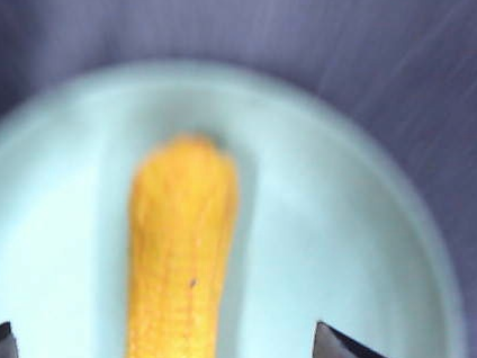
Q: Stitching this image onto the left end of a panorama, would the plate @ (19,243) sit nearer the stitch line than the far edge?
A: no
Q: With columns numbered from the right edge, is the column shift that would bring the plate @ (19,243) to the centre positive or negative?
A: negative
